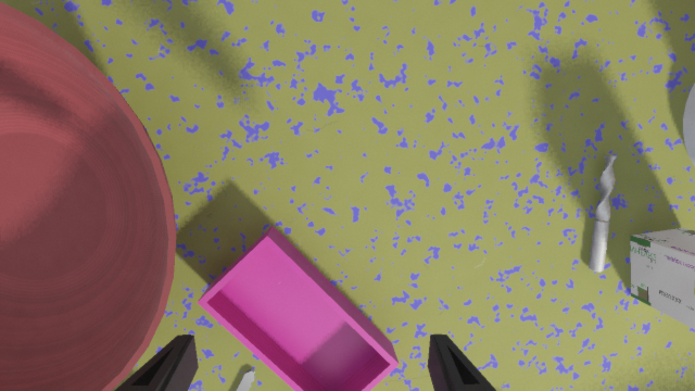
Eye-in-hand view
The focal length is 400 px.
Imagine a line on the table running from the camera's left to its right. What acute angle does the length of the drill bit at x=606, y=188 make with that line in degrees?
88
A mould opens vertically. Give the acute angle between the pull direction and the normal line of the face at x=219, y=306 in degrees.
89
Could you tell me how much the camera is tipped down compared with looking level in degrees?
80
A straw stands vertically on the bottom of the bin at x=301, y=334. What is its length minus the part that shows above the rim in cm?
2
